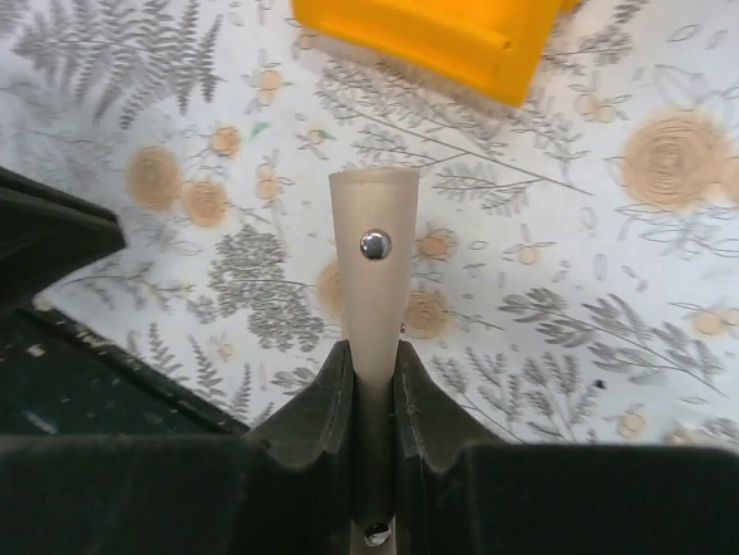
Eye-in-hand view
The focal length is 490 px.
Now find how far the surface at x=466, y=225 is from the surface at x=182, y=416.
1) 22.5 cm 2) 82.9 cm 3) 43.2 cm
1
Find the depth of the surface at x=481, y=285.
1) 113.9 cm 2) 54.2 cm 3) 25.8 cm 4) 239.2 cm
3
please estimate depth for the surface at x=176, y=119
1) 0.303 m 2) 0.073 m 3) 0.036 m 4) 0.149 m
1
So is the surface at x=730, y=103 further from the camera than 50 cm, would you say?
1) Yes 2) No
2
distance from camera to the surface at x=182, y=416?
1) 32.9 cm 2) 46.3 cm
1
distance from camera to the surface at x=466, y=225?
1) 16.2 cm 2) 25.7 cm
2
